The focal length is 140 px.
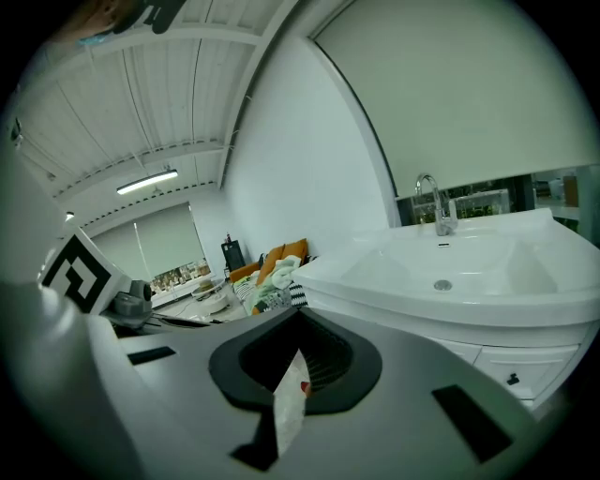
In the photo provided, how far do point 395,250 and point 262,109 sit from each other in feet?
6.046

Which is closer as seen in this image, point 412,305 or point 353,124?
point 412,305

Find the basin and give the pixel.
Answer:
[450, 273]

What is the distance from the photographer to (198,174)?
285.4 centimetres

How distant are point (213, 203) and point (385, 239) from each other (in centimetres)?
416.8

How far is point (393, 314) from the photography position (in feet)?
0.994

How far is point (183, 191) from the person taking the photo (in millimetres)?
3106

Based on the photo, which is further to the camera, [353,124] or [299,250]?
[299,250]

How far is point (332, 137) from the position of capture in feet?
2.501

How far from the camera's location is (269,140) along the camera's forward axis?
4.225ft

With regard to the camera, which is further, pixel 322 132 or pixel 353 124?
pixel 322 132

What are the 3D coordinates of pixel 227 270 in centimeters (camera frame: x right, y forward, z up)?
(-193.7, 353.9, -86.9)

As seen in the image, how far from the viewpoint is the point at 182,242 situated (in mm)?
3114

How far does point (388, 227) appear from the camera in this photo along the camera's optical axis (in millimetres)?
686

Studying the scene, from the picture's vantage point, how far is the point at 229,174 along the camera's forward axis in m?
2.838

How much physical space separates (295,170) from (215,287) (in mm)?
2270

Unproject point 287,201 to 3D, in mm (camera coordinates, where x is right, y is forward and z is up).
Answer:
(-115, 1368, 370)

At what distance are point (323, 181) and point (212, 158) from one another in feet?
9.516
